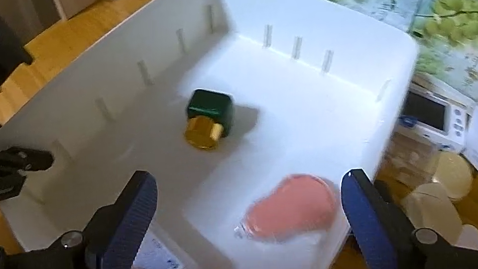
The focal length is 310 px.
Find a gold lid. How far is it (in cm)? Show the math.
Pixel: (202, 133)
Edge pixels: (187, 125), (218, 139)
Size in the image = √((218 − 187)² + (139 − 125)²) = 34 px
Physical size ≈ 3.0 cm
Distance = focal length × physical size / size in the image = 310 × 3.0 / 34 = 27.4 cm
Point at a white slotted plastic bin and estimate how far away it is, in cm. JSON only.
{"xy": [316, 76], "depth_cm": 34.8}
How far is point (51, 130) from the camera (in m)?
0.235
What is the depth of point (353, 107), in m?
0.320
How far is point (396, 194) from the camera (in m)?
0.253
